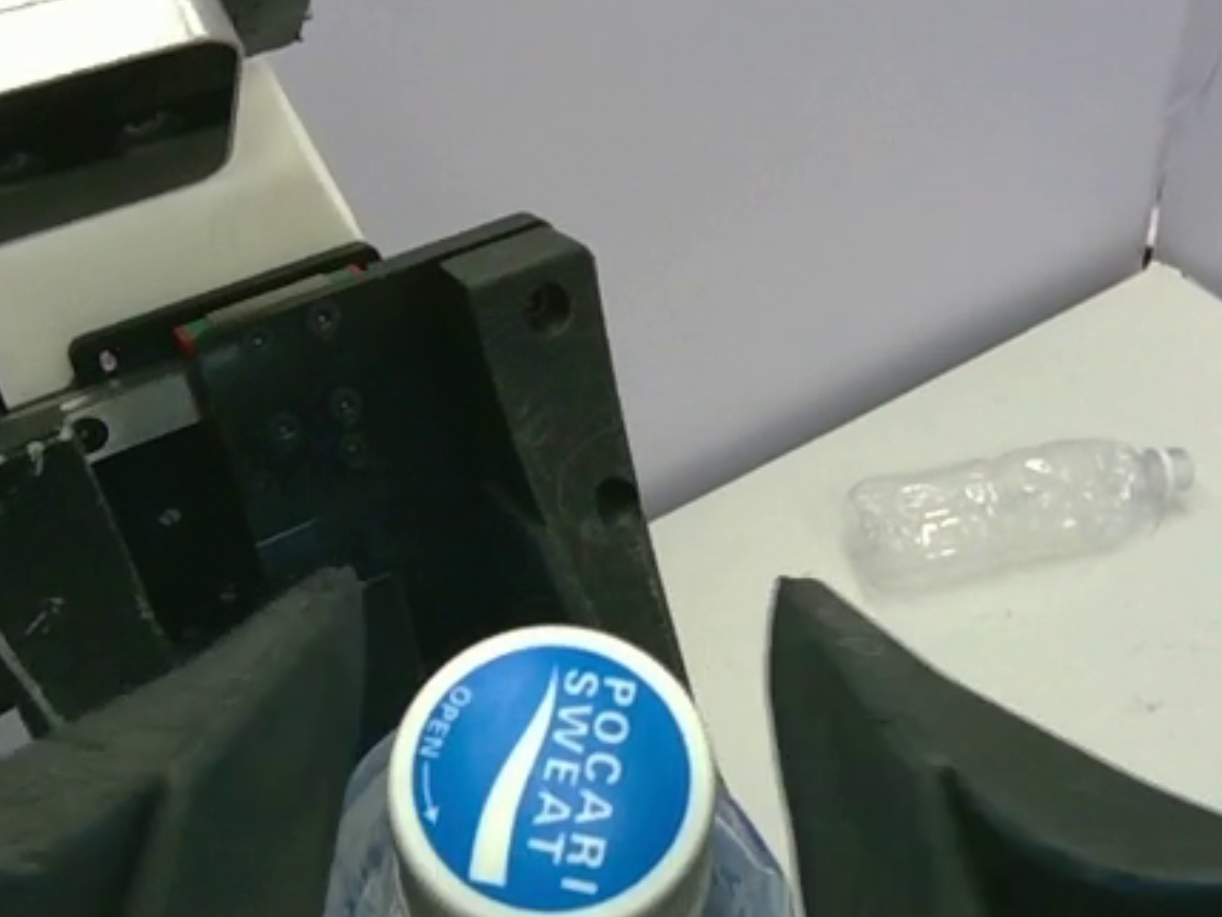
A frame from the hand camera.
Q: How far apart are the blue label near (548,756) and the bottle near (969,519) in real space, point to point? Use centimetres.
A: 72.2 cm
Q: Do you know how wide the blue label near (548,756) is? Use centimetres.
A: 2.8 cm
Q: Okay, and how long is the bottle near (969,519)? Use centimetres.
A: 22.3 cm
